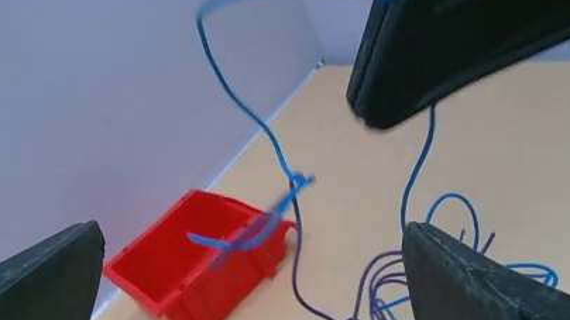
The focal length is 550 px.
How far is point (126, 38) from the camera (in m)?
0.66
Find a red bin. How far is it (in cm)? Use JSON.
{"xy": [186, 291], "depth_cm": 51.6}
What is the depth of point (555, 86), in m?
0.69
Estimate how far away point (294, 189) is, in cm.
69.3
